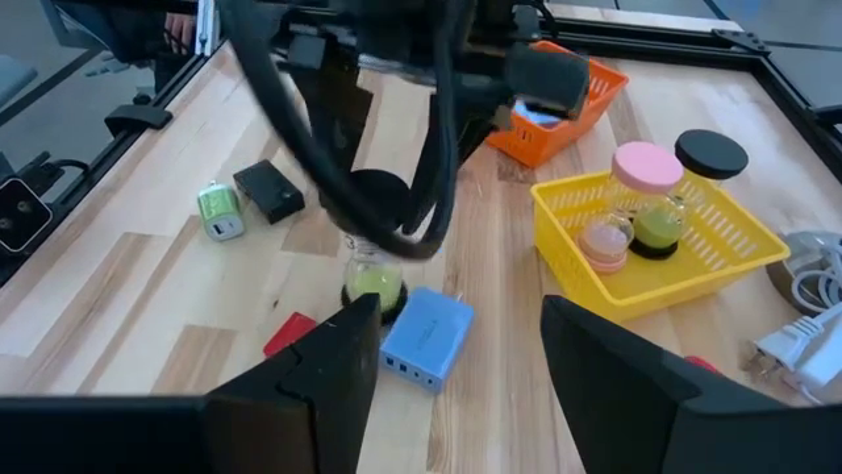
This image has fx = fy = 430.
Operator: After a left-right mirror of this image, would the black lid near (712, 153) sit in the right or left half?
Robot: left
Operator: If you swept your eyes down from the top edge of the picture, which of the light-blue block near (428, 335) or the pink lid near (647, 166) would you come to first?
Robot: the pink lid
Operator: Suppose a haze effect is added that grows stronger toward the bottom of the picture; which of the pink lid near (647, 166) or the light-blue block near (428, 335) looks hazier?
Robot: the light-blue block
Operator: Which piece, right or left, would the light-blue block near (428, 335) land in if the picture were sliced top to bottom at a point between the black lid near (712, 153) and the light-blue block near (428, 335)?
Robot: left
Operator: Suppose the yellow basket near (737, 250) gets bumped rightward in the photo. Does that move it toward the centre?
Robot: no
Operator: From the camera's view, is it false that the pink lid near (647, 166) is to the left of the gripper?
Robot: yes
